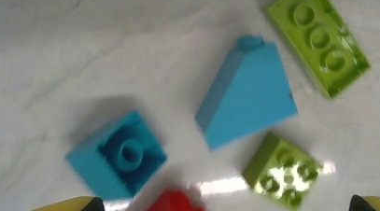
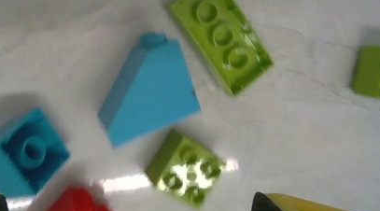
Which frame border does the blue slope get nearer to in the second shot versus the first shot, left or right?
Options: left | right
left

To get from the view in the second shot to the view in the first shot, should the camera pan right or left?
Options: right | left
left

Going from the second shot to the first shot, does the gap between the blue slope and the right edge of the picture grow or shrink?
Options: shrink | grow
shrink

